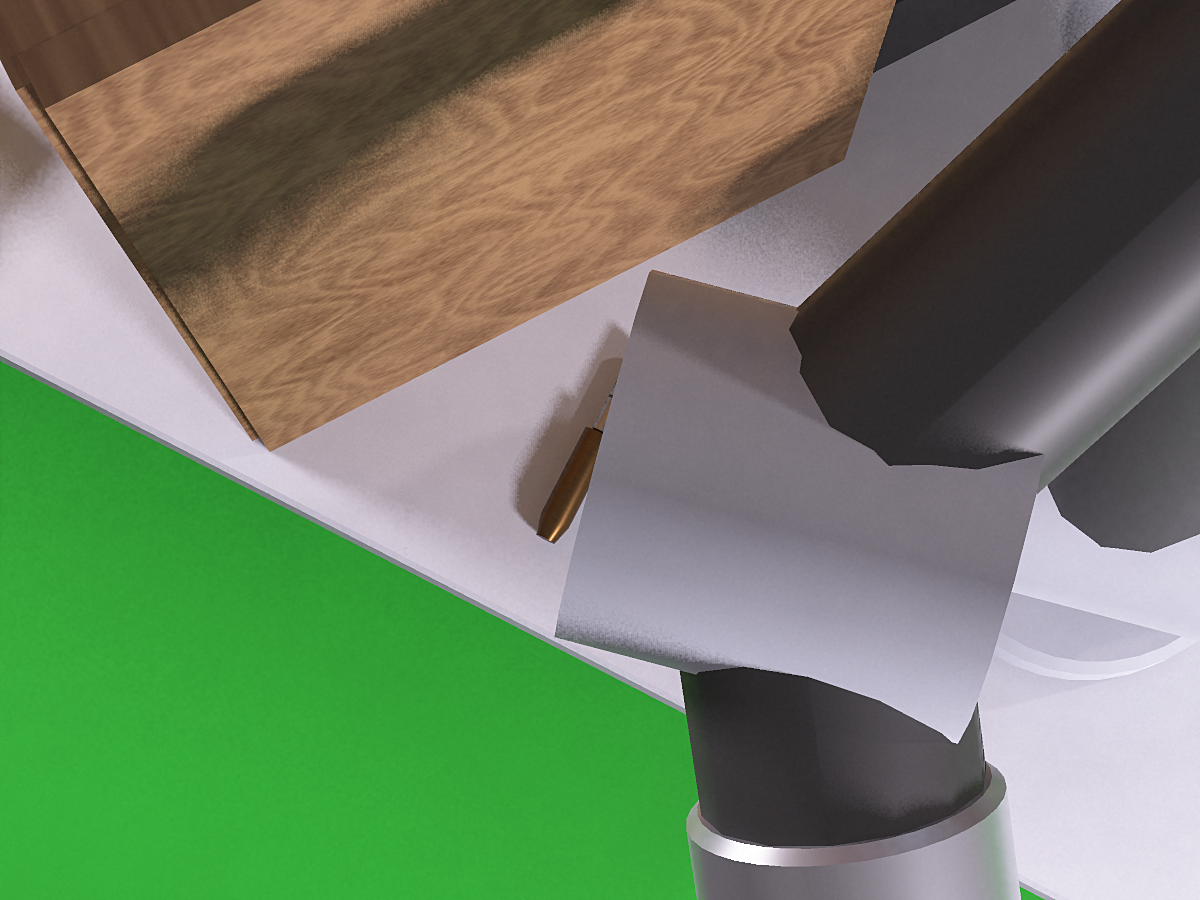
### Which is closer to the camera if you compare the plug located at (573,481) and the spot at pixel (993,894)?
The spot at pixel (993,894).

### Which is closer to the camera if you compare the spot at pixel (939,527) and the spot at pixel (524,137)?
The spot at pixel (939,527).

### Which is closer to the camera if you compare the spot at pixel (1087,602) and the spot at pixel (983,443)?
The spot at pixel (983,443).

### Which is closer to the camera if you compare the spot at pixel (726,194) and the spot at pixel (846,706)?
The spot at pixel (846,706).

